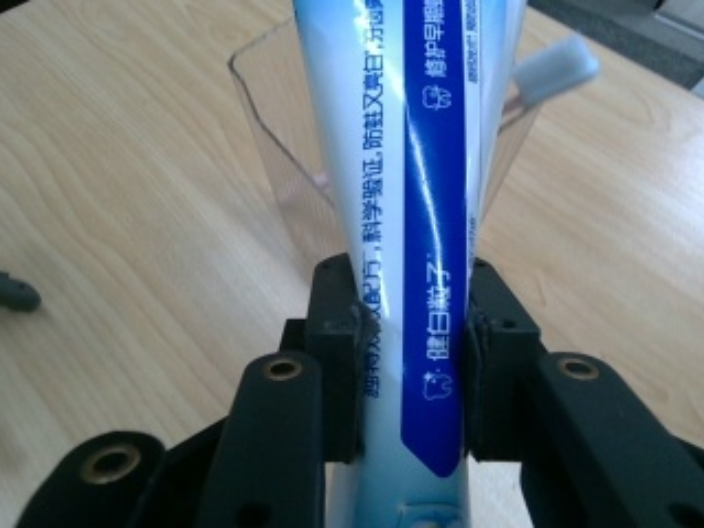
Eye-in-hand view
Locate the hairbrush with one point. I'd need a view that shows the hairbrush, and this one doesn't.
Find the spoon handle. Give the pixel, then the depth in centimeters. There isn't a spoon handle in this view.
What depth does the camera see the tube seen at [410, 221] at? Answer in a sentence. Its depth is about 8.1 centimetres.
